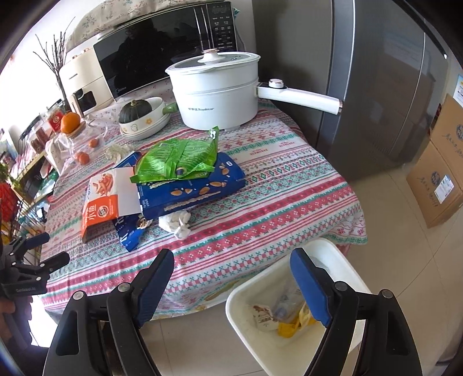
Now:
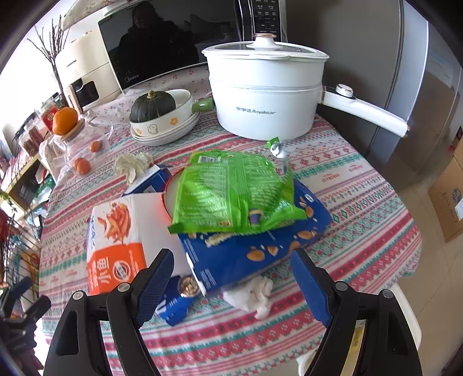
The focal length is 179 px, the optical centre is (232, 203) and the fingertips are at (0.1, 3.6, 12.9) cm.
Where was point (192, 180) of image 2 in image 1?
[150, 155]
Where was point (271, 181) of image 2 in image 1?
[198, 152]
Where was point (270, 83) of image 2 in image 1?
[208, 87]
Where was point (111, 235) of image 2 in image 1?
[100, 192]
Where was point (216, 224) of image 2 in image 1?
[157, 176]
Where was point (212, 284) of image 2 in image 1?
[146, 205]
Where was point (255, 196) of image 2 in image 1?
[182, 160]
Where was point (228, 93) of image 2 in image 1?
[183, 98]
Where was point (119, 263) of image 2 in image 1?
[102, 207]
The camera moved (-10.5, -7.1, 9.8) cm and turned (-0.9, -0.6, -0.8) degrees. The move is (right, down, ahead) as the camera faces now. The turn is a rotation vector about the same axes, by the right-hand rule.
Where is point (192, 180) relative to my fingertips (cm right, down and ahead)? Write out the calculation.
Match in image 1: (150, 155)
Lens distortion: too large to triangulate
Depth ≈ 20.7 cm
Right of the camera = (x - centre x) · depth / focal length = (192 - 232) · 20.7 / 179 = -4.6 cm
Down from the camera = (y - centre y) · depth / focal length = (180 - 203) · 20.7 / 179 = -2.7 cm
From the fingertips = (right, down, depth) - fingertips = (-4.6, -2.7, 20.7) - (0.1, 3.6, 12.9) = (-4.7, -6.3, 7.8) cm
Between the fingers? no
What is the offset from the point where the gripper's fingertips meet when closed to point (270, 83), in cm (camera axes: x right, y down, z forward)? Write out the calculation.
Match in image 1: (208, 87)
Lens distortion: too large to triangulate
Depth ≈ 21.5 cm
Right of the camera ≈ 5.6 cm
Down from the camera ≈ -17.7 cm
From the fingertips = (right, down, depth) - fingertips = (5.6, -17.7, 21.5) - (0.1, 3.6, 12.9) = (5.5, -21.3, 8.6) cm
Between the fingers? no
